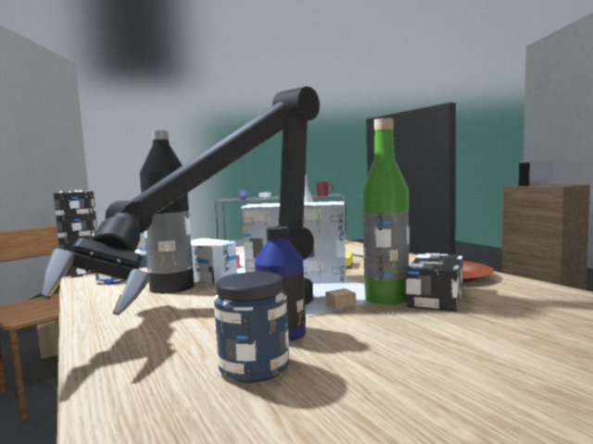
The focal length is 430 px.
| proximity winner the bottle at 384,223 vs the jar at 251,326 | the jar |
| lens-to-box at 75,222 distance | 98.7cm |
| the spot at pixel 114,263 depth | 57.3cm |
| the spot at pixel 114,263 ↔ the jar at 251,326 distance | 23.5cm |
| deeper of the spot at pixel 299,243 and the spot at pixel 120,249 | the spot at pixel 299,243 |
| camera range to the spot at pixel 174,287 | 83.1cm |
